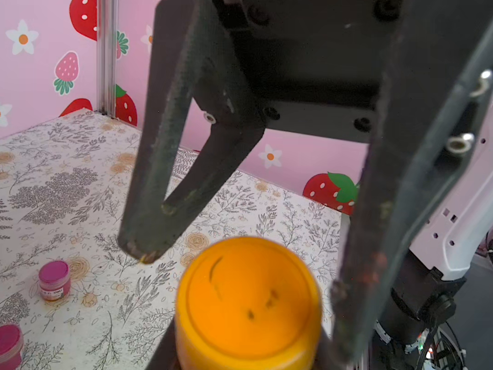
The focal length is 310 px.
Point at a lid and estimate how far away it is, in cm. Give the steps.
Location: (246, 283)
Opposite edges: (177, 311), (320, 311)
Size in pixels = 320 − 177 = 143 px
Real size ≈ 3.1 cm
Depth = focal length × real size ÷ size in pixels = 310 × 3.1 ÷ 143 = 6.7 cm
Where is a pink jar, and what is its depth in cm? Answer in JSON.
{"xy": [1, 346], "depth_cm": 30.4}
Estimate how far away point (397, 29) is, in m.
0.069
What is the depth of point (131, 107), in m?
0.833
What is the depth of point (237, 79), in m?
0.121
